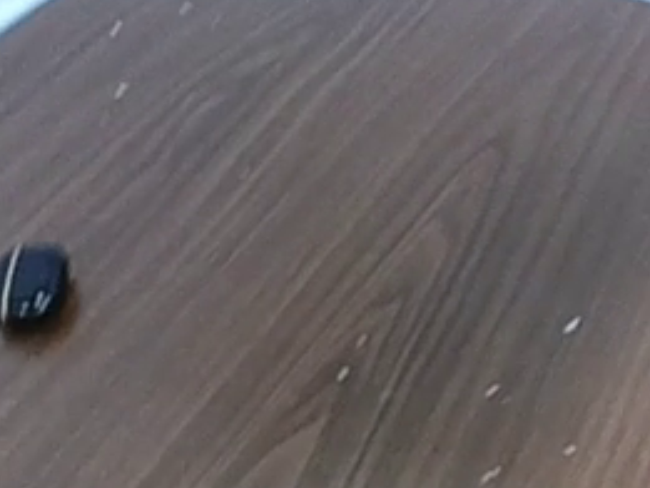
[request] camera to the spot at column 586, row 314 distance pls
[reply] 43.8 cm
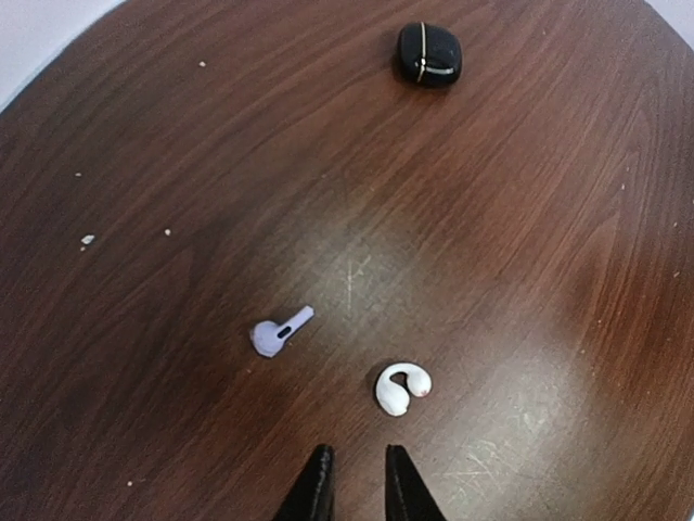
[request] camera to the spot at column 499, row 442 distance pls
[reply] 18.4 cm
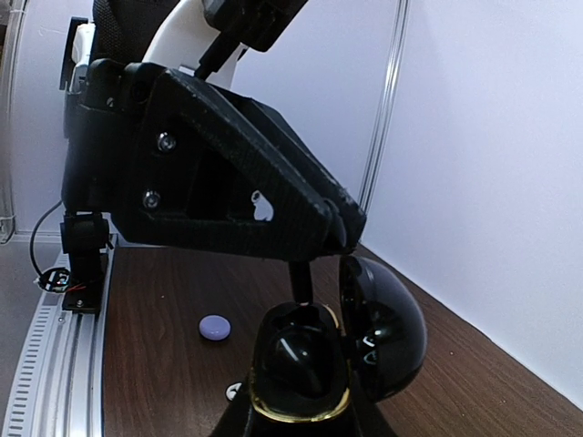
[request] camera to the spot at column 409, row 258 distance pls
[reply] 81.4 cm
